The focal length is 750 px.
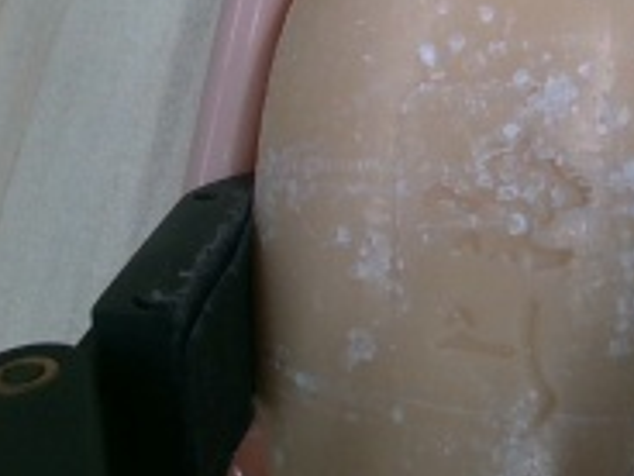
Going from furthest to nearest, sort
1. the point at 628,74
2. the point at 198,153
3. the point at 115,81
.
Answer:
the point at 115,81, the point at 198,153, the point at 628,74

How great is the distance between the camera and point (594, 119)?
7.1 centimetres

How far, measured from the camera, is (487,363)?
0.074m

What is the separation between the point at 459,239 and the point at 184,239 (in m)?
0.029

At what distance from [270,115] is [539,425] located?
0.144 feet

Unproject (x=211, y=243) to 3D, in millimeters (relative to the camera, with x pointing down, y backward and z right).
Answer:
(0, -80, -11)

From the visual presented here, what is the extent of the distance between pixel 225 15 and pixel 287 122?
3.0cm

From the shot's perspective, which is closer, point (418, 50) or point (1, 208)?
point (418, 50)

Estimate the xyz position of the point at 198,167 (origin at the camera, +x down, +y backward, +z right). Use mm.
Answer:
(-10, -102, -15)

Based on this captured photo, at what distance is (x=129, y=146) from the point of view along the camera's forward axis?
0.137 metres

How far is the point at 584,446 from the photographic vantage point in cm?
7.4

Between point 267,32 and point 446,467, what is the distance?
0.062 meters

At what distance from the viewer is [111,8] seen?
134 millimetres

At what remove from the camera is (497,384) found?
0.243 ft

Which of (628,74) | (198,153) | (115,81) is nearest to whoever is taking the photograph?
(628,74)

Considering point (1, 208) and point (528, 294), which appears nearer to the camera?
point (528, 294)

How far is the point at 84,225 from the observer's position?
0.139 meters

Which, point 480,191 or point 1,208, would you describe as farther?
point 1,208

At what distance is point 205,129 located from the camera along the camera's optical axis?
0.338ft

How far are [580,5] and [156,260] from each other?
5.0 cm

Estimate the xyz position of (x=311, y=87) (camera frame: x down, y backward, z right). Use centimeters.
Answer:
(-1.6, -7.9, 0.0)

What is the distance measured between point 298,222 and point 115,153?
6.8 centimetres

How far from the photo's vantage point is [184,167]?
136mm
